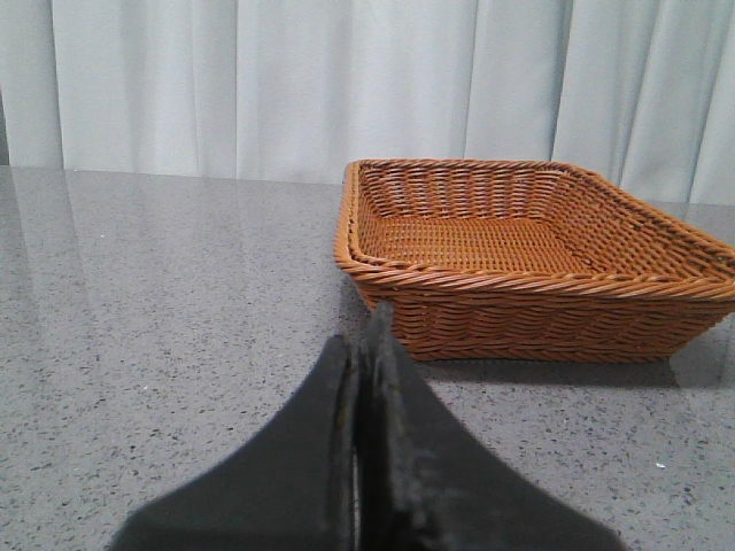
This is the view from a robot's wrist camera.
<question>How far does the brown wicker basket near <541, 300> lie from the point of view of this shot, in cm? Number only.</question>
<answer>29.0</answer>
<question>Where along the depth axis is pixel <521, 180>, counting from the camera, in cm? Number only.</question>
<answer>59.5</answer>
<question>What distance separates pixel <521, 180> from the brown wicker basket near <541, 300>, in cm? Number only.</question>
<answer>32.9</answer>
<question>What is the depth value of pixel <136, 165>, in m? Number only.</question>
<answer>0.803</answer>
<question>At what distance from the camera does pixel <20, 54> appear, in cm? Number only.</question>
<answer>75.1</answer>
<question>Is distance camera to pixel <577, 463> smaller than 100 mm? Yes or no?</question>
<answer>No</answer>
